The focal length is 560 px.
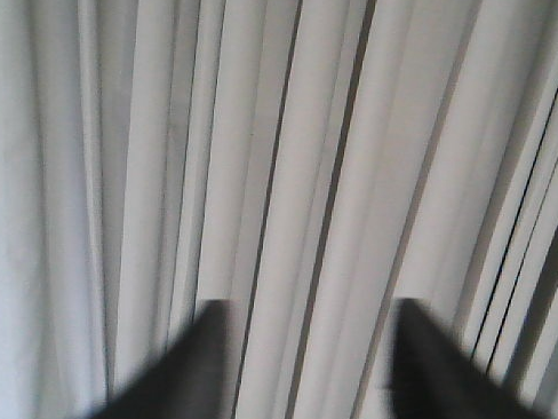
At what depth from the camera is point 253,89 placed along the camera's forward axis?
2.872 ft

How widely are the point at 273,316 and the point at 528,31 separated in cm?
63.0

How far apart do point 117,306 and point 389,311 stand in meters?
0.488

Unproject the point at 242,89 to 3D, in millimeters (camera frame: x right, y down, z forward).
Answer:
(-54, -183, 868)

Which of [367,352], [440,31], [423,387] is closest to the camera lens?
[423,387]

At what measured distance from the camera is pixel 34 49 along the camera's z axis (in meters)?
0.831

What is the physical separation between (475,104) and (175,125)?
47.8cm

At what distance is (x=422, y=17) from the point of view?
83.8cm

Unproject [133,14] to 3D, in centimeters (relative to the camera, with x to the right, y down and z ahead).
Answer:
(-21.5, -29.0, 85.6)

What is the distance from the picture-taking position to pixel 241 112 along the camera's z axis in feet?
2.898

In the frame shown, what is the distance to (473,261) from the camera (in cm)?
99.5

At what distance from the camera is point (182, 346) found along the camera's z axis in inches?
4.09

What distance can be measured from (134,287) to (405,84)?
1.893 feet

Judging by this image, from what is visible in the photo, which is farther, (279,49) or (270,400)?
(270,400)

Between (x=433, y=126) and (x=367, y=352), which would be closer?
(x=433, y=126)

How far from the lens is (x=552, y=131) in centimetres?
85.2

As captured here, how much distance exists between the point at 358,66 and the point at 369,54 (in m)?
0.033

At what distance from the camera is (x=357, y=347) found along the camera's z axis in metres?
1.088

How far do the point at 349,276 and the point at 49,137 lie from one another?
1.757ft

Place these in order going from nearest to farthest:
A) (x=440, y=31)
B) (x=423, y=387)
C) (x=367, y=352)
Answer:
(x=423, y=387) < (x=440, y=31) < (x=367, y=352)

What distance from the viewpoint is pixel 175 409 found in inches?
4.08

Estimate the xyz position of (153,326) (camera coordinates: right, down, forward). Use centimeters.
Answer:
(-23.7, 22.3, 110.8)
